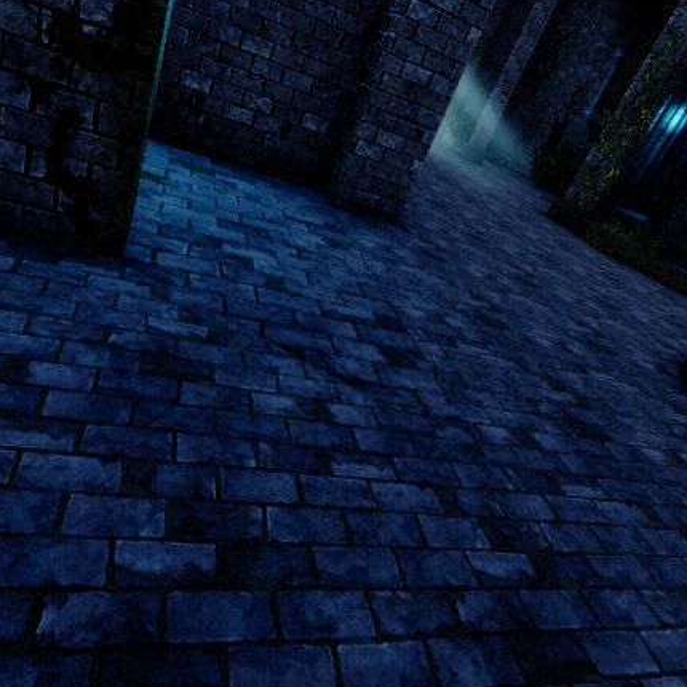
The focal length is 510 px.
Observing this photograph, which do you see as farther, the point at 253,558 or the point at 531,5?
the point at 531,5

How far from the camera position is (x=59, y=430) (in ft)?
6.86

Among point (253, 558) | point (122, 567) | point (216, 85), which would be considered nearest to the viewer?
point (122, 567)

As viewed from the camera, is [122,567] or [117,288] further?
[117,288]

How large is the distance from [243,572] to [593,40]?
73.9 feet

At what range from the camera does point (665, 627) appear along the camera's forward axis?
2481 mm

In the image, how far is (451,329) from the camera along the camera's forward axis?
453 cm

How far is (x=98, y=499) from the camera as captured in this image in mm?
1907

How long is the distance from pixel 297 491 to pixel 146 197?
3.35 metres

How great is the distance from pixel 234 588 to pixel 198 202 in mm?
3956

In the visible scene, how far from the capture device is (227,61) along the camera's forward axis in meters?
5.72

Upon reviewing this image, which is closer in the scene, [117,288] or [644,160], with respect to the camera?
[117,288]

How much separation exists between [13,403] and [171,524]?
870 millimetres

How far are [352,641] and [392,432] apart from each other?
4.13 feet

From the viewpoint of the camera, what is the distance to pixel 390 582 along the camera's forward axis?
2101 millimetres

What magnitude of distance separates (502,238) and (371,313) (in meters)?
5.30

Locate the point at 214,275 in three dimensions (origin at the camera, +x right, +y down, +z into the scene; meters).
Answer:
(-0.97, -0.51, 3.78)

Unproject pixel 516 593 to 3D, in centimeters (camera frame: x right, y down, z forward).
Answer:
(75, 109, 231)

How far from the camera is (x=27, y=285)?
2.81 meters

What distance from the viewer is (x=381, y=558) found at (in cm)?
218

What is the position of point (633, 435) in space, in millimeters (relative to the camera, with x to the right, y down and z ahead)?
(2265, 711, 4101)

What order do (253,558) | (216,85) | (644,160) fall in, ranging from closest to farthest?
(253,558) → (216,85) → (644,160)

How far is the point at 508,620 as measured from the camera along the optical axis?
217 cm
